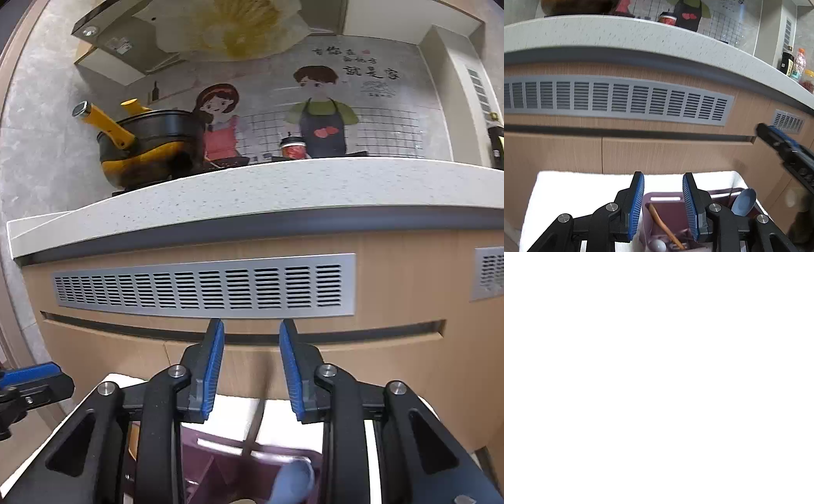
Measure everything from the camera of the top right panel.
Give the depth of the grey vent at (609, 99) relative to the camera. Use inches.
11.5 inches from the camera.
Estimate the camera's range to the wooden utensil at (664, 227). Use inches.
I'd say 6.9 inches.
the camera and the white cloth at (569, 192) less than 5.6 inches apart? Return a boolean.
false
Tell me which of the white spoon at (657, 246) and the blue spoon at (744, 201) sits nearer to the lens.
The white spoon is nearer the lens.
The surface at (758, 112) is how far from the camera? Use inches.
It's 15.7 inches away.
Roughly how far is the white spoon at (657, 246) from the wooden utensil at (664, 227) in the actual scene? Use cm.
The distance is about 3.6 centimeters.
